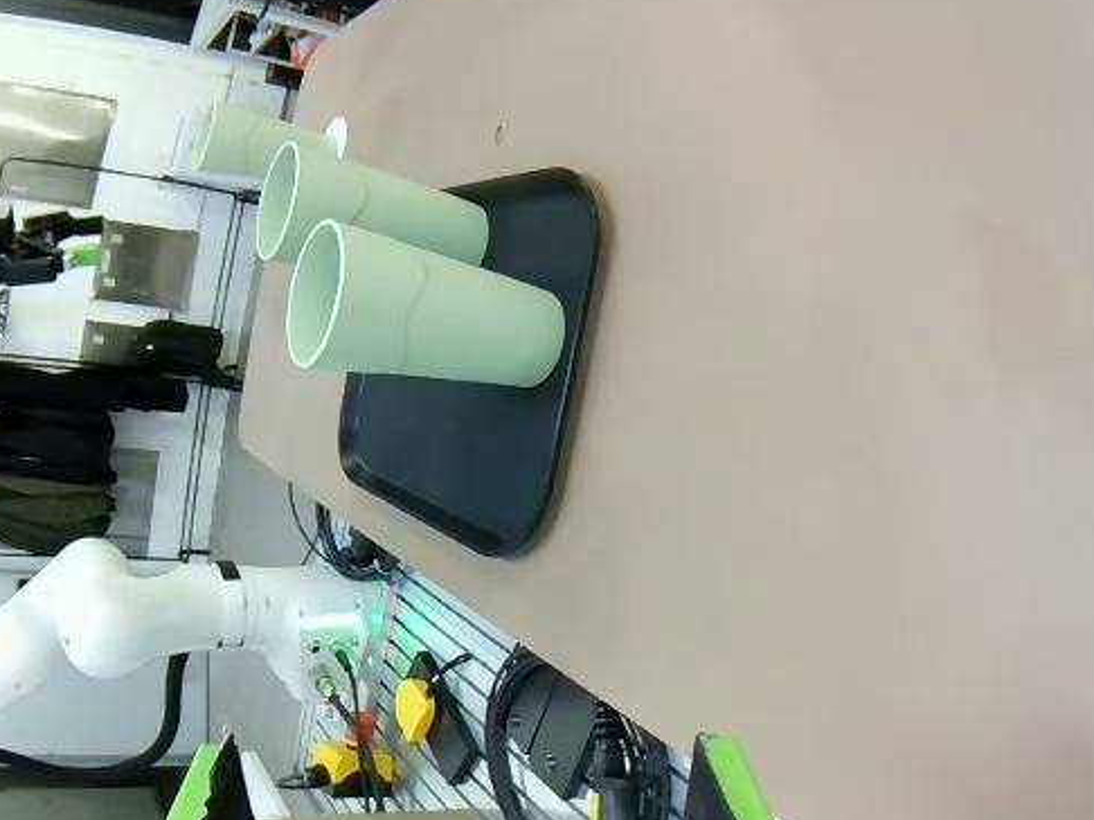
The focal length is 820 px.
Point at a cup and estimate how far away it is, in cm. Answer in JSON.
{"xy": [381, 305], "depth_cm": 43.2}
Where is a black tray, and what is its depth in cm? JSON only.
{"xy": [460, 456], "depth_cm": 61.1}
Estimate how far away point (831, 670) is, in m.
0.332
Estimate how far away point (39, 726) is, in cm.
436.4
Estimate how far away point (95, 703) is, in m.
4.502
